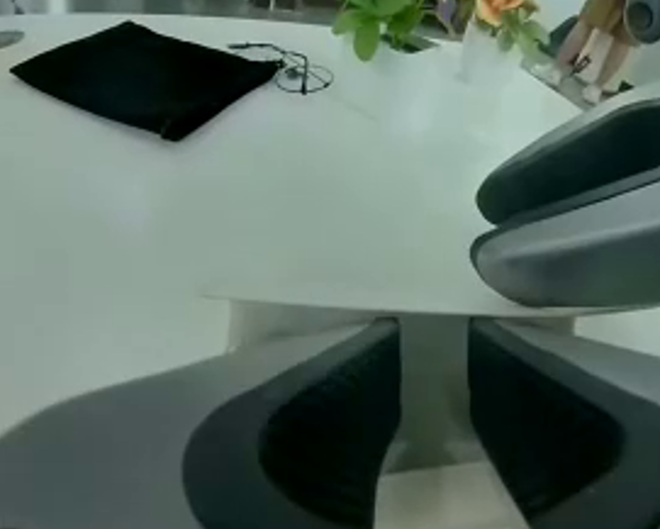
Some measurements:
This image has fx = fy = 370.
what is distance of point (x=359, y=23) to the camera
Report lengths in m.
Approximately 0.210 m

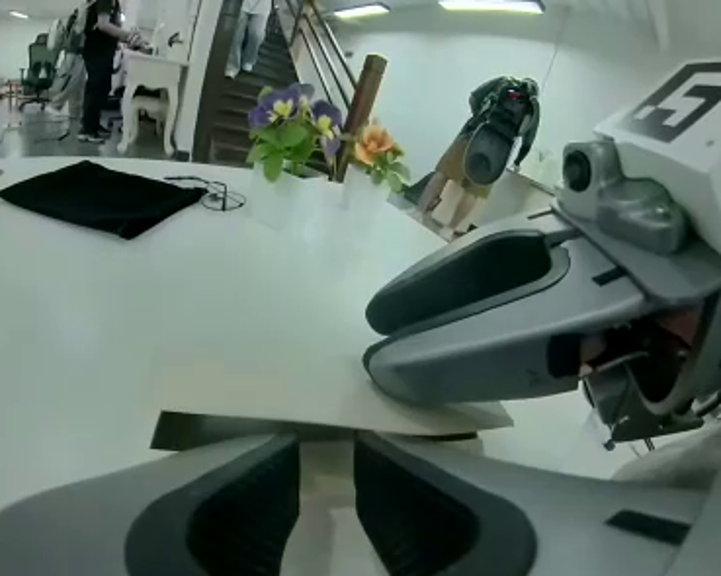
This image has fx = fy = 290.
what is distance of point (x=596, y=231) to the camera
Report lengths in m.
Approximately 0.107 m

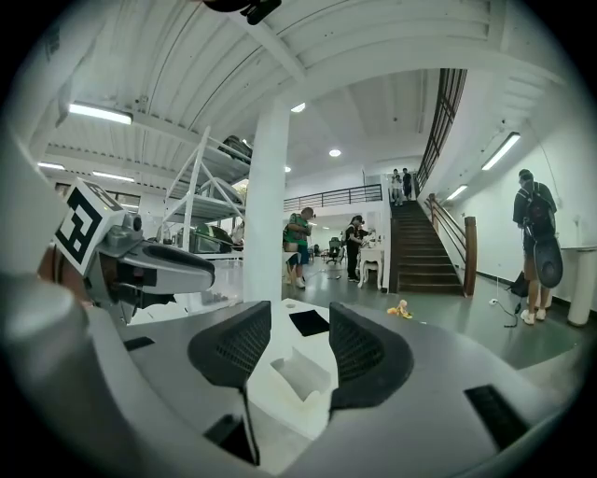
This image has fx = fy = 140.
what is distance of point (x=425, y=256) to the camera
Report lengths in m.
Approximately 2.396 m

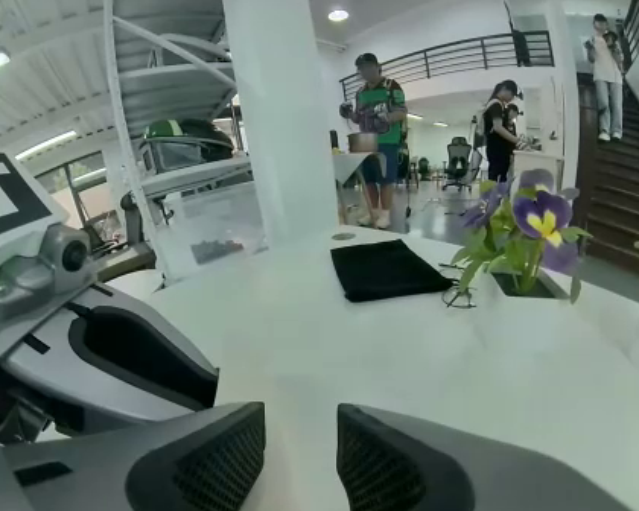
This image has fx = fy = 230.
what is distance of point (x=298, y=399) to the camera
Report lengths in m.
Approximately 0.159 m

